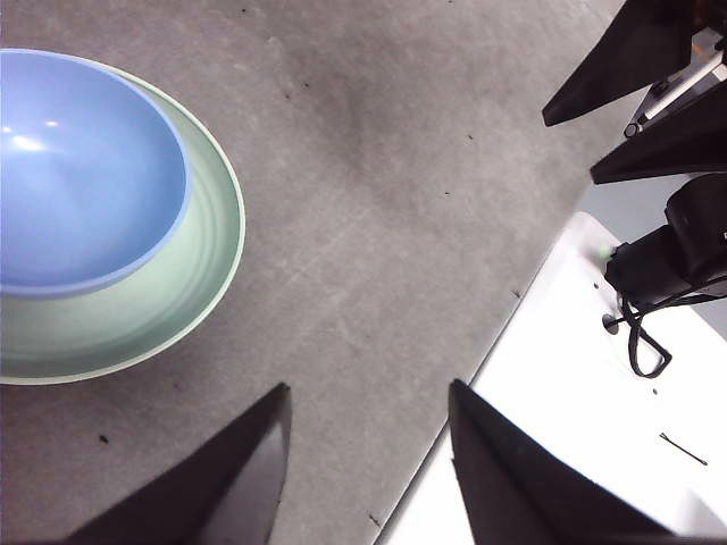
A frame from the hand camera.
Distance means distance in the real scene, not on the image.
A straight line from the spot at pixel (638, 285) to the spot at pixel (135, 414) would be 17 inches long.
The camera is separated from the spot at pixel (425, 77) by 20 inches.
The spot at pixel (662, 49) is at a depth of 9 inches.
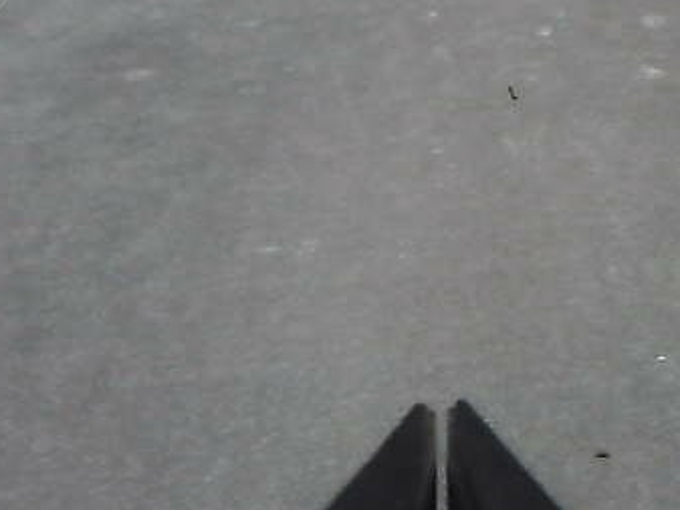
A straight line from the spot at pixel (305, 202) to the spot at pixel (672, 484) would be 8 inches long.
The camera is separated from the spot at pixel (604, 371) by 11 inches.
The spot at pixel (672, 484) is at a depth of 10 inches.
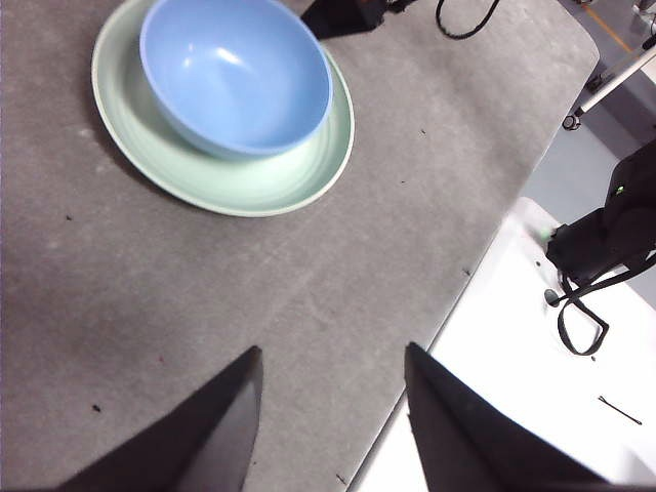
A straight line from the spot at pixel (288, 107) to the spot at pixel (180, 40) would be 4 inches long.
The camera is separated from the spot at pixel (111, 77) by 14 inches.
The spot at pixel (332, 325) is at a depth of 14 inches.
